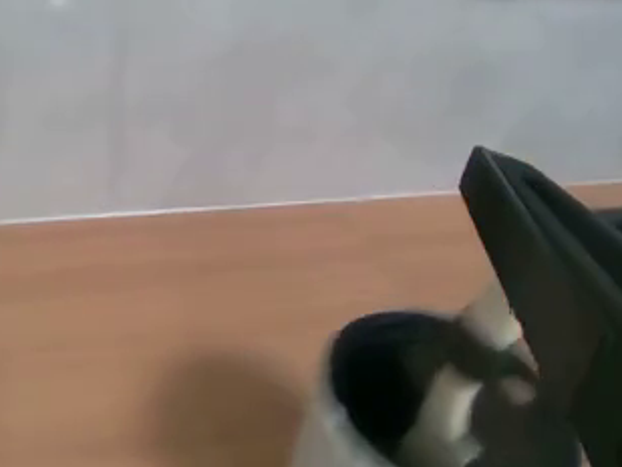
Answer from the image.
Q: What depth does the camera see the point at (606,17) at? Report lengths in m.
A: approximately 0.996 metres
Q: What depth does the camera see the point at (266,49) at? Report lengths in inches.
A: approximately 31.2 inches
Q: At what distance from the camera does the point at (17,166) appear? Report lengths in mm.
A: approximately 743 millimetres
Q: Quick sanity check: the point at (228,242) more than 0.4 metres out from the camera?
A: yes
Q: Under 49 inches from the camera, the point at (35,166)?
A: yes
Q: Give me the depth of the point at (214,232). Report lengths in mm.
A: approximately 848 millimetres
